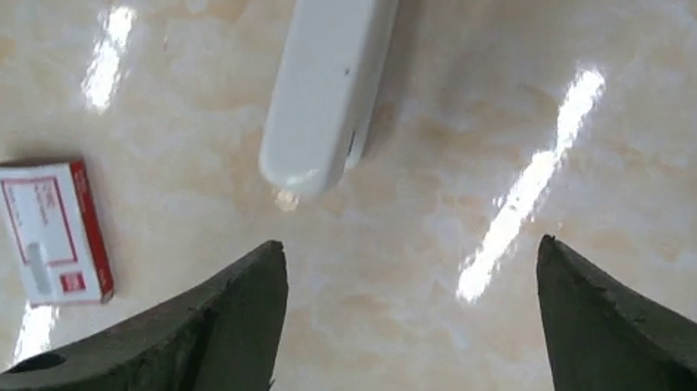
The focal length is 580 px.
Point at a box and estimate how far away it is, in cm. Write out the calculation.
Pixel: (43, 199)
Edges: (35, 162), (70, 302)
Span in pixels = √((70 − 35)² + (302 − 162)²) = 144 px
True span ≈ 7.0 cm
Distance from the camera = focal length × true span / span in pixels = 580 × 7.0 / 144 = 28.2 cm
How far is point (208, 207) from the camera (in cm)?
27.0
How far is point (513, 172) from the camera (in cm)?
24.8
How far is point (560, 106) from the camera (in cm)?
23.7
